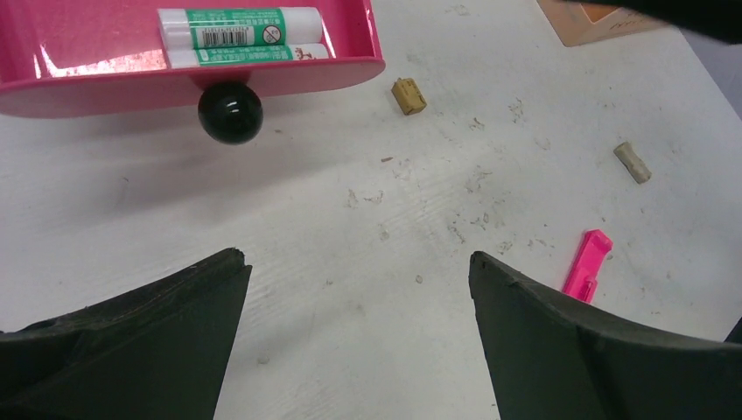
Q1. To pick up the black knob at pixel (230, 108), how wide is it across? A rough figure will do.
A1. It's about 3 centimetres across.

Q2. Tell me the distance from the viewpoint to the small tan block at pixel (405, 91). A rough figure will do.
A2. The depth is 36 centimetres.

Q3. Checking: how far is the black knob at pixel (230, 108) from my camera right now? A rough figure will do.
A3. The depth is 18 centimetres.

